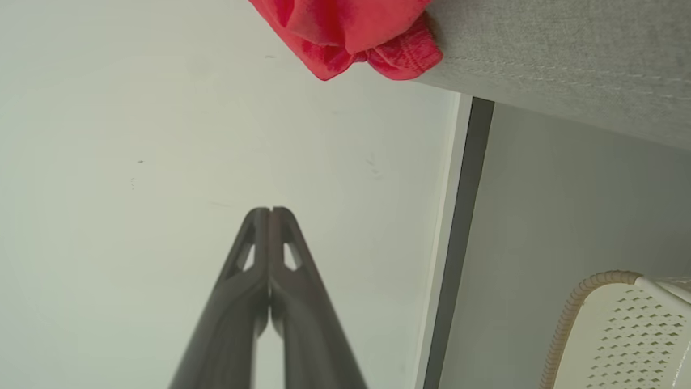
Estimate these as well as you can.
does the point at [298, 87] sit further than 1200 mm away from the lens
Reply YES or NO.
NO
does the point at [331, 22] sit further than 400 mm away from the lens
Reply YES or NO.
NO
does the point at [482, 274] sit further than 320 mm away from the lens
Reply YES or NO.
YES
does the point at [549, 33] sit further than 330 mm away from the lens
Reply YES or NO.
NO
